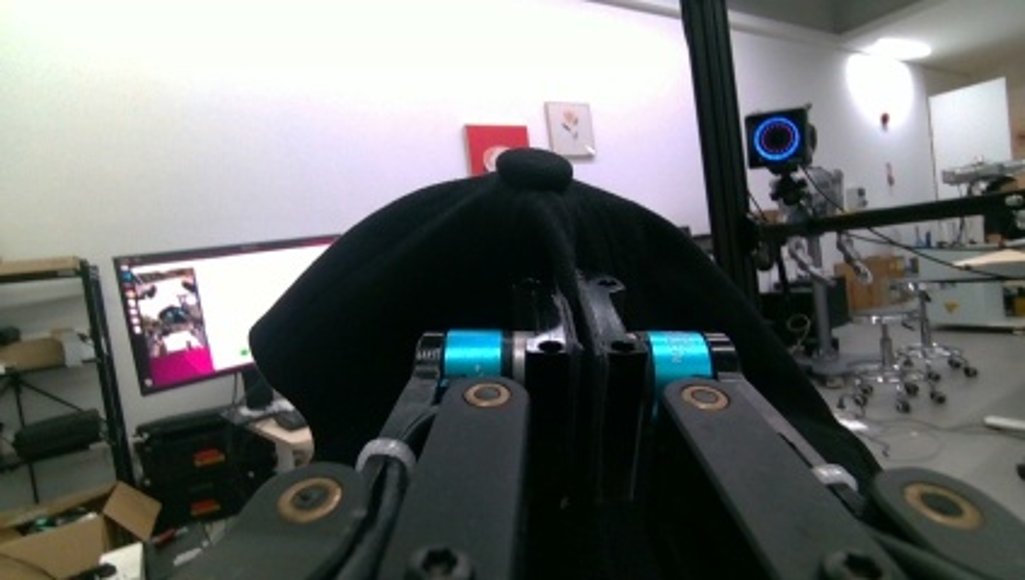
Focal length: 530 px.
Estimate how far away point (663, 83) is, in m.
4.057
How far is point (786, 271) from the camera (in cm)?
389.4
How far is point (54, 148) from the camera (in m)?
2.311
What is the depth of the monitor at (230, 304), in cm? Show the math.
Physical size ≈ 34.9 cm
Opposite edges: (224, 248), (239, 370)
Apparent size = √((239 − 224)² + (370 − 248)²) = 123 px
Depth = focal length × physical size ÷ apparent size = 530 × 34.9 ÷ 123 = 150.4 cm
